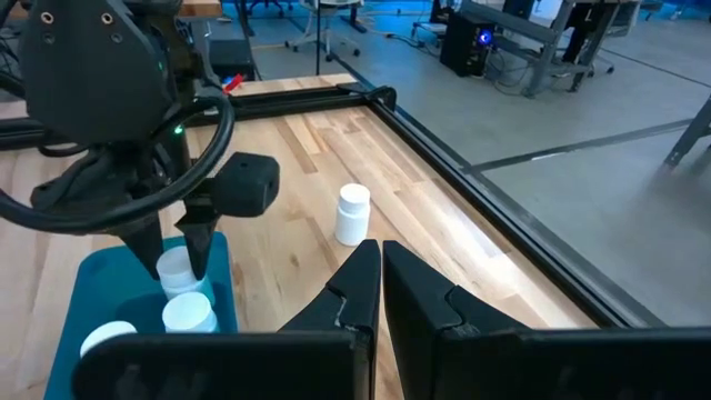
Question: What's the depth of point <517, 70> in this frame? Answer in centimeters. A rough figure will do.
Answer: 347 centimeters

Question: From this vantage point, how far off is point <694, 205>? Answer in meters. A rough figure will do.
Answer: 2.11 meters

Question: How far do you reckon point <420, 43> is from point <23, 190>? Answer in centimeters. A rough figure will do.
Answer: 426 centimeters

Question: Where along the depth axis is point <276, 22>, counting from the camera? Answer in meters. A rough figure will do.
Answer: 4.44 meters

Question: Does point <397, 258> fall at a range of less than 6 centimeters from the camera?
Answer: no

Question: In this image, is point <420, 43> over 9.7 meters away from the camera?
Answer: no

